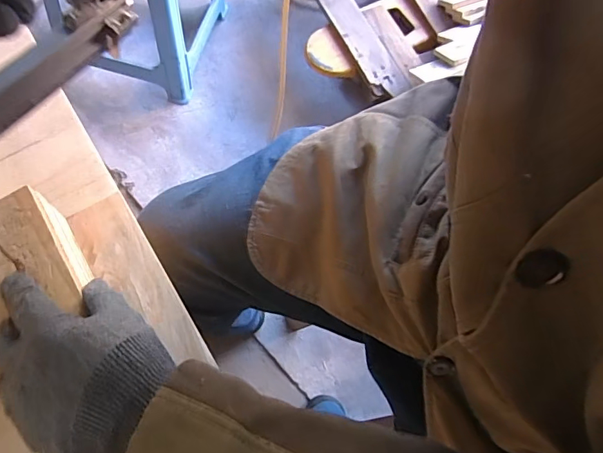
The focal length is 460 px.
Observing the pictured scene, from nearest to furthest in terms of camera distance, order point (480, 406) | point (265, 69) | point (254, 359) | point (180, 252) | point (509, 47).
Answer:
1. point (509, 47)
2. point (480, 406)
3. point (180, 252)
4. point (254, 359)
5. point (265, 69)

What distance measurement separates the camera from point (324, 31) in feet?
3.647

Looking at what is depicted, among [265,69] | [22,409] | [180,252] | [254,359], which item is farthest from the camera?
[265,69]

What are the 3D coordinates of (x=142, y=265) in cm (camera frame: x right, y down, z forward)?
(-15.4, 3.8, 42.1)

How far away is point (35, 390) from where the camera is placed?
9.65 inches

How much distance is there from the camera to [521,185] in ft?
0.779

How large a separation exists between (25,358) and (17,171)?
27.1 cm

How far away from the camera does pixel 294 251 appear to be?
1.631 ft

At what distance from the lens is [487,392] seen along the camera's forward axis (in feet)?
1.227

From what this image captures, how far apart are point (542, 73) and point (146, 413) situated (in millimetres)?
247

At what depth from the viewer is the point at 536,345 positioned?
0.272 meters

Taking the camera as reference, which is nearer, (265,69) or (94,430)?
(94,430)

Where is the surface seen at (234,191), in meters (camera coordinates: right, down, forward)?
(-0.081, -0.043, 0.536)

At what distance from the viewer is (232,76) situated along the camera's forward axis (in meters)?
1.240

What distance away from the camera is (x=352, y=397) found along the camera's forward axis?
3.304 ft

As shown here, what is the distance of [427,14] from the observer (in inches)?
45.86

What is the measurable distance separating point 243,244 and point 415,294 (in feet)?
0.682

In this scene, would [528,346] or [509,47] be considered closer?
[509,47]

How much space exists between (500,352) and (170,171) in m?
0.977

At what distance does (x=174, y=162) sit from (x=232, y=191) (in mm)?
652

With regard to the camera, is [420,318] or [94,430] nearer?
[94,430]

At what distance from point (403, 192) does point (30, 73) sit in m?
0.328

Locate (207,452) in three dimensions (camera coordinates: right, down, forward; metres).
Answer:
(-0.048, 0.112, 0.227)
